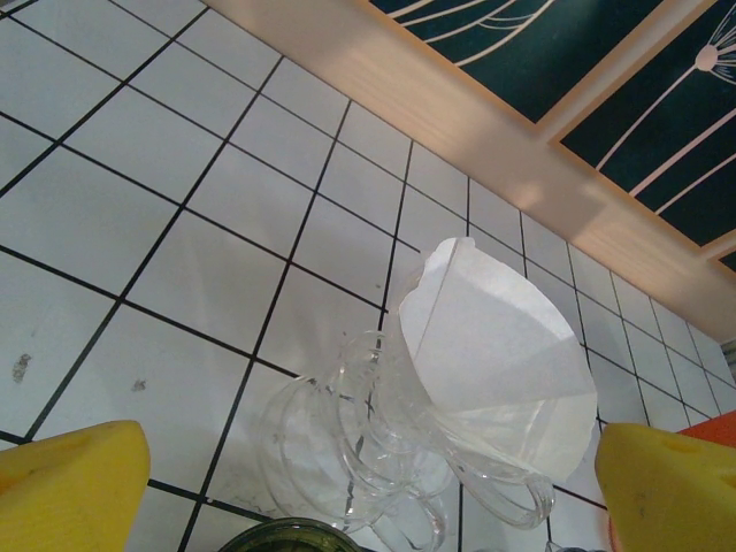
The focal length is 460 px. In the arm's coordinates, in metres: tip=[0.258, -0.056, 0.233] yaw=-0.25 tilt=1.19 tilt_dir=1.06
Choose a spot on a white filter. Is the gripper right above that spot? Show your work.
White filter: pixel (495, 334)
Where the gripper would land: below the picture
Error right in the picture ~ 0.108 m
Error up in the picture ~ 0.087 m
Picture right, in the arm's axes = (cos(yaw), sin(yaw)) = (cos(-0.25), sin(-0.25)) = (0.969, -0.247)
Picture up, in the arm's axes = (-sin(yaw), cos(yaw)) = (0.247, 0.969)
Move = error right * picture right + error up * picture up = 0.108 * (0.969, -0.247) + 0.087 * (0.247, 0.969) = (0.126, 0.058) m
New position = tip + move = (0.258, -0.056) + (0.126, 0.058) = (0.384, 0.002) m
Distance to move = sqrt(0.126**2 + 0.058**2) = 0.139 m
Lined up (within 0.02 m)? 0.139 >= 0.02, so no
